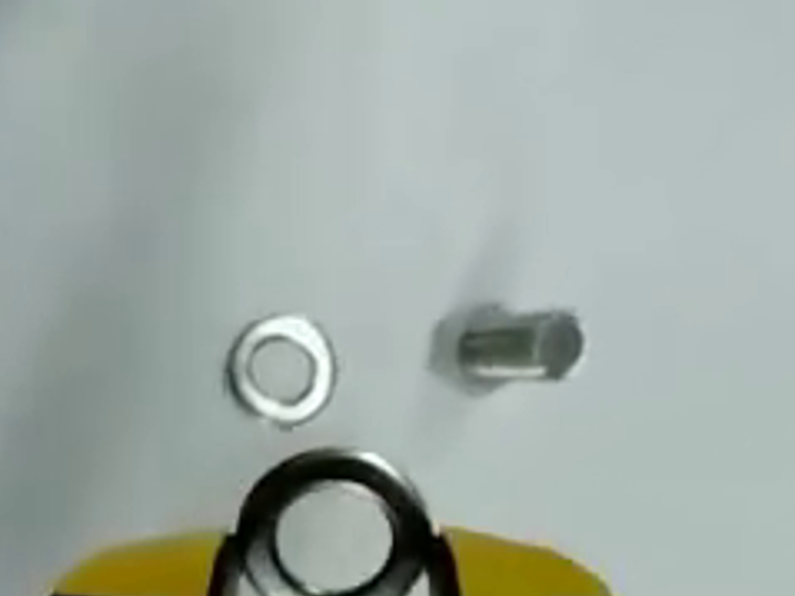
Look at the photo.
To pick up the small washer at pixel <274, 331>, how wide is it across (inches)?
About 1.4 inches.
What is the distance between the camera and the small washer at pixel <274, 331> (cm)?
About 22.9 centimetres.
